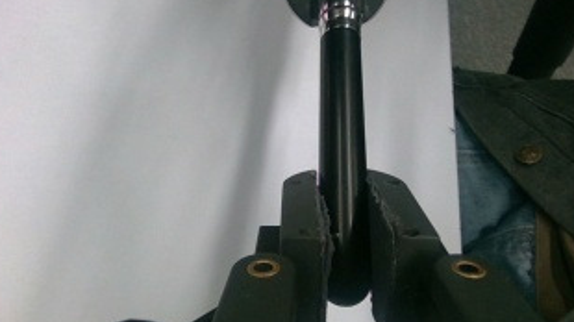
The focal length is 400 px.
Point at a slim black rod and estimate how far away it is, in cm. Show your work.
Position in the image: (341, 132)
Edges: (338, 28), (348, 304)
Span in pixels = √((348 - 338)² + (304 - 28)²) = 276 px
True span ≈ 7.1 cm
Distance from the camera = focal length × true span / span in pixels = 400 × 7.1 / 276 = 10.3 cm
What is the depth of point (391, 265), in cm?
7.6
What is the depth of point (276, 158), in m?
0.204
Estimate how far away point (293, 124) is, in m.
0.212
